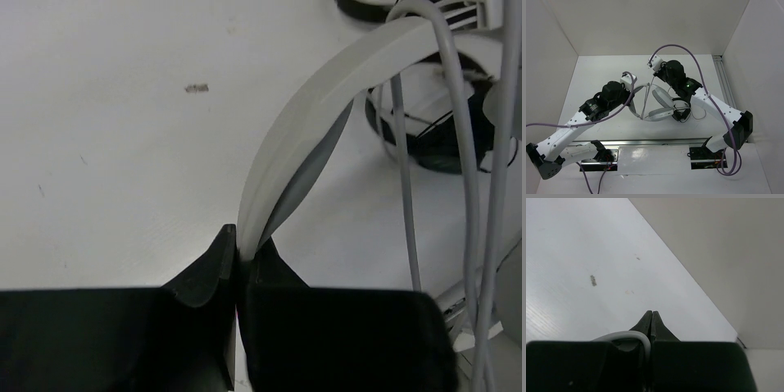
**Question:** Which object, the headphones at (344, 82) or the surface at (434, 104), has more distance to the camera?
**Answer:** surface at (434, 104)

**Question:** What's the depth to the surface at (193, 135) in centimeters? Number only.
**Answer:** 41.9

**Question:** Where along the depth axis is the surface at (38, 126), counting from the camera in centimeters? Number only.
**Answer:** 42.4

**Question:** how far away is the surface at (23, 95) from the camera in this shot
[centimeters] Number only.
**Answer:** 43.2

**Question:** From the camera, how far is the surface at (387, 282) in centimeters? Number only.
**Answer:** 38.0

